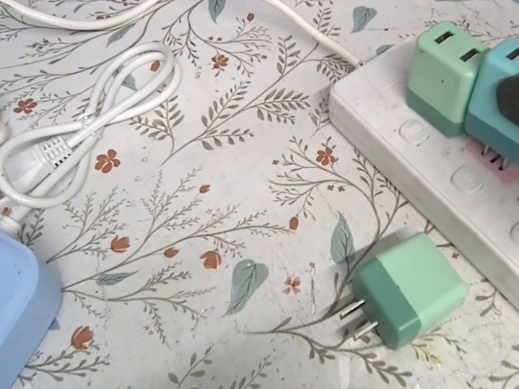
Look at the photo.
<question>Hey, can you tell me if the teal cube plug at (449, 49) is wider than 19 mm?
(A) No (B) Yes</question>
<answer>(B) Yes</answer>
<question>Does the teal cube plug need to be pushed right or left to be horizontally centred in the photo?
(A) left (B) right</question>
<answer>(A) left</answer>
